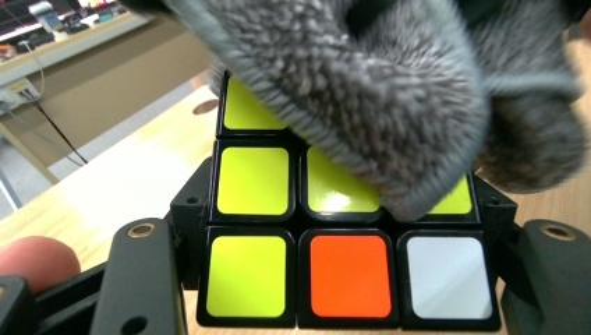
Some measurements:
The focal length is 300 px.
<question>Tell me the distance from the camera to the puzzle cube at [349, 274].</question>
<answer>The puzzle cube at [349, 274] appears at a camera distance of 68 millimetres.</answer>
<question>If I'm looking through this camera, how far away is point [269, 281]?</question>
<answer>Looking through the camera, point [269, 281] is about 69 millimetres away.</answer>
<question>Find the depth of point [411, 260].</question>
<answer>The distance from the camera to point [411, 260] is 70 millimetres.</answer>
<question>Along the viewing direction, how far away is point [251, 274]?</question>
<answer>Measured from the camera, point [251, 274] is 70 millimetres away.</answer>
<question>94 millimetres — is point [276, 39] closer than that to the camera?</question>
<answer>yes</answer>
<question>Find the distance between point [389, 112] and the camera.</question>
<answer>The range from the camera to point [389, 112] is 75 millimetres.</answer>
